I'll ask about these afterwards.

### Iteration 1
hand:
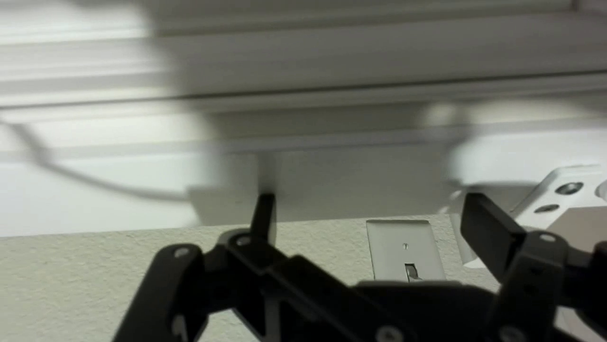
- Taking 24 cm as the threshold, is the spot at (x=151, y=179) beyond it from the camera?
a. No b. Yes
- a. No
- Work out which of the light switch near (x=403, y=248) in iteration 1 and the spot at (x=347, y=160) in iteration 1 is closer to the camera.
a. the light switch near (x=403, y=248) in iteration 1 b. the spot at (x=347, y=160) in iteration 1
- b. the spot at (x=347, y=160) in iteration 1
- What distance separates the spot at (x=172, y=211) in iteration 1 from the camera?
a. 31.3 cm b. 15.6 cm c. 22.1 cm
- b. 15.6 cm

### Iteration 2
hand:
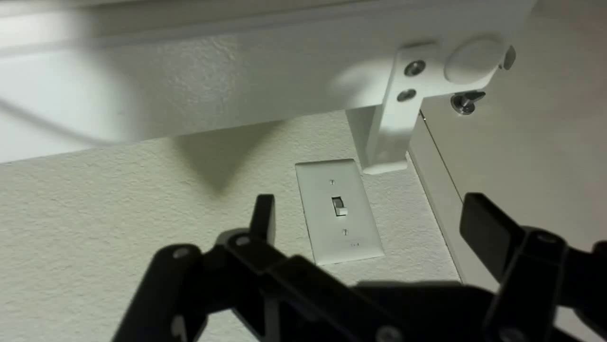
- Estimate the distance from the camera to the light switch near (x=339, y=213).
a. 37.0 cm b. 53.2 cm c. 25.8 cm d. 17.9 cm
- a. 37.0 cm
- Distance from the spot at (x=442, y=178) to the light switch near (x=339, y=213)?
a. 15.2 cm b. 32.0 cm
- a. 15.2 cm
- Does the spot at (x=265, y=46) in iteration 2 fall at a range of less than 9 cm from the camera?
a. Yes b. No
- b. No
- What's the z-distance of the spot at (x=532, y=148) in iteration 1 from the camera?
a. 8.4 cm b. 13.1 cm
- b. 13.1 cm
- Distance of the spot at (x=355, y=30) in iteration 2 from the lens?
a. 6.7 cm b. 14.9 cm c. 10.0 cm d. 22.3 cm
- b. 14.9 cm
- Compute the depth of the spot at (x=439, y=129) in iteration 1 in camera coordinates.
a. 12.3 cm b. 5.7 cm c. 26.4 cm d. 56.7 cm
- a. 12.3 cm
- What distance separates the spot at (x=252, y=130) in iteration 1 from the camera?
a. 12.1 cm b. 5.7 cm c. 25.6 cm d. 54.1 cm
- a. 12.1 cm
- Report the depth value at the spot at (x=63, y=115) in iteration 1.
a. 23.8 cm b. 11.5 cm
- b. 11.5 cm
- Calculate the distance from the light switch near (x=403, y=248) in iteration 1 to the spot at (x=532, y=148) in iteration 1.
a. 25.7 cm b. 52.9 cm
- a. 25.7 cm
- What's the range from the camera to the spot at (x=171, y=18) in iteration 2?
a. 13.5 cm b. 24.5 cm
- a. 13.5 cm
